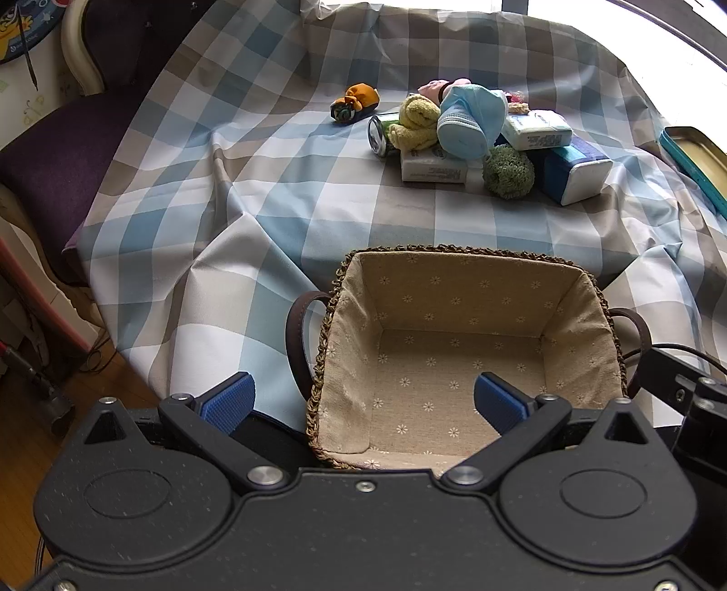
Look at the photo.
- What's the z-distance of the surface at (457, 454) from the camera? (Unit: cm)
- Around 26.5 cm.
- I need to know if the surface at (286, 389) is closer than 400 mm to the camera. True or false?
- True.
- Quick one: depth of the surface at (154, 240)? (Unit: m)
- Around 0.342 m.
